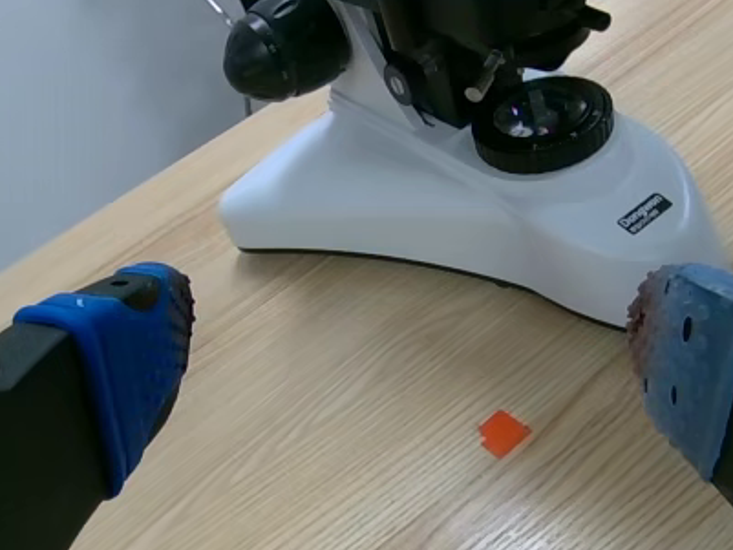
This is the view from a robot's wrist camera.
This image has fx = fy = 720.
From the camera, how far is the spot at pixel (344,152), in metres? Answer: 0.414 metres
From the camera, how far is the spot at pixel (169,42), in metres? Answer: 1.393 metres
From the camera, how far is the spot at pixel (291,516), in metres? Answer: 0.325 metres
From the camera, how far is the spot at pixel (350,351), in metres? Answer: 0.387 metres
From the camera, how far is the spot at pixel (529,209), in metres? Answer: 0.328 metres
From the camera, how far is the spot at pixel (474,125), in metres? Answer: 0.353 metres
